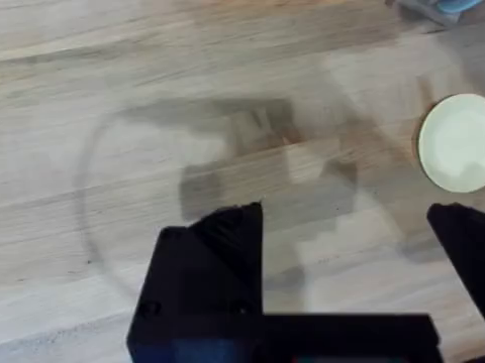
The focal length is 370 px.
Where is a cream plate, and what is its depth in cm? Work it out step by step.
Pixel: (464, 139)
Endpoints: (463, 94), (463, 192)
Size in pixels = 192 − 94 = 98 px
True size ≈ 11.4 cm
Depth = focal length × true size / size in pixels = 370 × 11.4 / 98 = 43.0 cm
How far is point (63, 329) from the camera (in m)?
0.39
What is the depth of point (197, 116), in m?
0.39
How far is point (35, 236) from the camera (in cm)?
37.5
